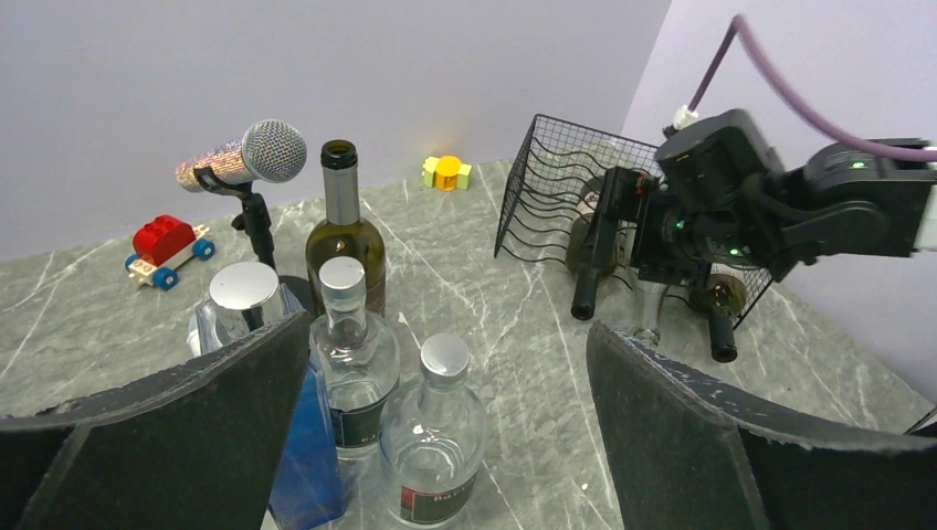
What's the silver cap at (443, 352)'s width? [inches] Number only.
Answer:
1.2
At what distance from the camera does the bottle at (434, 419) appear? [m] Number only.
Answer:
0.352
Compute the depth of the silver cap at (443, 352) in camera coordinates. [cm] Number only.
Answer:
31.5
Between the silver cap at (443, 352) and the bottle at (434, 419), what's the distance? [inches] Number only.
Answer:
2.7
